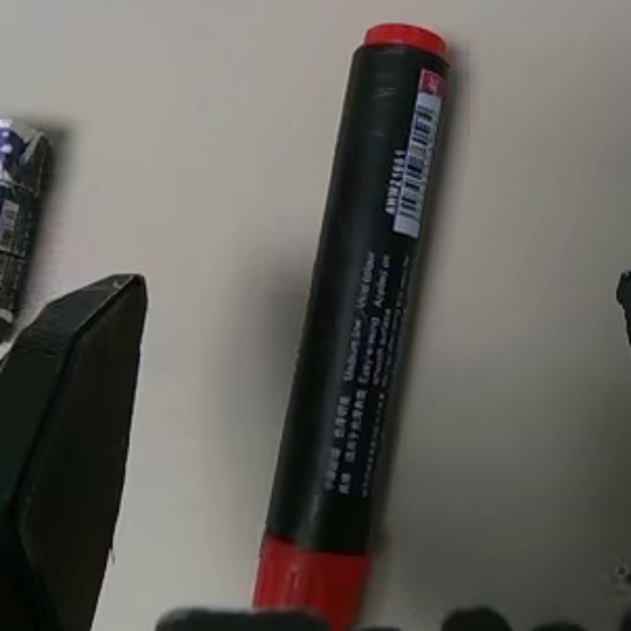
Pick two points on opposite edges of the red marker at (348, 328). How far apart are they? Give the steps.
Physical size ≈ 1.8 cm
Endpoints: (307, 321), (409, 340)
Size in the image = √((409 - 307)² + (340 - 321)²) = 104 px
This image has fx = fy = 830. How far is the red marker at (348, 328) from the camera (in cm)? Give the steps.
Depth = focal length · physical size / size in the image = 830 · 1.8 / 104 = 14.4 cm
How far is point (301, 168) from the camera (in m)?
0.154
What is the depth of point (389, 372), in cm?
14.2
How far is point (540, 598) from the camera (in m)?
0.139
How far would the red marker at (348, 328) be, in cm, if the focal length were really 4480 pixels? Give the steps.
Depth = focal length · physical size / size in the image = 4480 · 1.8 / 104 = 77.5 cm
